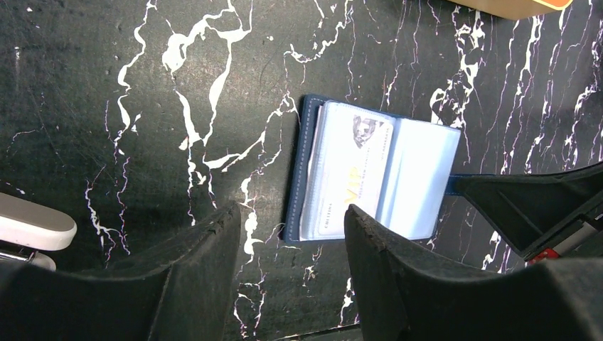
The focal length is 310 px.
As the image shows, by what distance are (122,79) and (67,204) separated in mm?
69

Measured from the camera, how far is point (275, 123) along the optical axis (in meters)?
0.199

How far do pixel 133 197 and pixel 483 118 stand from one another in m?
0.319

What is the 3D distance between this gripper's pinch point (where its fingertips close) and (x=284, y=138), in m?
0.068

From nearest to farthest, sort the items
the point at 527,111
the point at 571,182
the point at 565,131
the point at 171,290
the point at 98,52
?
the point at 171,290 < the point at 98,52 < the point at 571,182 < the point at 527,111 < the point at 565,131

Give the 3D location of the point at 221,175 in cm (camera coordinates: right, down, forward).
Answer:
(-4.5, 0.1, 18.7)

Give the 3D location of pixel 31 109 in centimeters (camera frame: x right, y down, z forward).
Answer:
(-12.1, -2.9, 13.9)

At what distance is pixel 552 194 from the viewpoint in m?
0.227

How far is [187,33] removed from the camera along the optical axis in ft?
0.542

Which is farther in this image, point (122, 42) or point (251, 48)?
point (251, 48)

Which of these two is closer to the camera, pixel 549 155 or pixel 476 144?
pixel 476 144

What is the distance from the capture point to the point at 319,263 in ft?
0.776

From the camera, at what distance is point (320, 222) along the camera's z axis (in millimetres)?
214

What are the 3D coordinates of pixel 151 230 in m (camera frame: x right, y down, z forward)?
(-0.082, 0.032, 0.173)

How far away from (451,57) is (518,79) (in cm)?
11.7

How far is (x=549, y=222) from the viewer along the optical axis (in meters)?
0.230

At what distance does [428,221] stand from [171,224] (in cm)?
21.0

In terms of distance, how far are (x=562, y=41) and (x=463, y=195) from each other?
25.0cm

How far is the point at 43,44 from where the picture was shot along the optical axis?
0.137m

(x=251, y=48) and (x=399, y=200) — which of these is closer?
(x=251, y=48)

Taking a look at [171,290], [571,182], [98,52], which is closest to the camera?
[171,290]

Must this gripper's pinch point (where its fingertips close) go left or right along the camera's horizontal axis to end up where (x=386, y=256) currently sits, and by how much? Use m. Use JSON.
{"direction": "right", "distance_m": 0.027}

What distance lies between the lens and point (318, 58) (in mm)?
206

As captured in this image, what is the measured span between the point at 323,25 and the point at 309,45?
0.018 metres

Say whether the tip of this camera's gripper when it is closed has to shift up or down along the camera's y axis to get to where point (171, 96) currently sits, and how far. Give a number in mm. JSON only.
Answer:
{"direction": "up", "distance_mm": 59}

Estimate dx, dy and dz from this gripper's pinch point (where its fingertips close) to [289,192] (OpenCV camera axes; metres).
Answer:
(-0.002, -0.005, 0.063)

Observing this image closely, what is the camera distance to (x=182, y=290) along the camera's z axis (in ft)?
0.242
